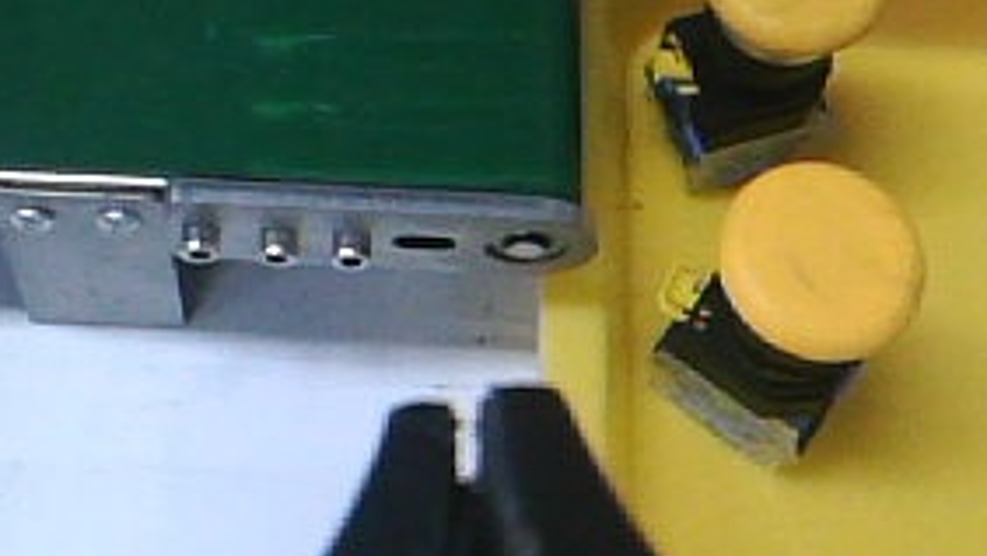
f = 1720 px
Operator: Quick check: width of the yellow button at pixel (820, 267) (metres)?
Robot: 0.037 m
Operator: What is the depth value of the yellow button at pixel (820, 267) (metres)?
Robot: 0.310 m
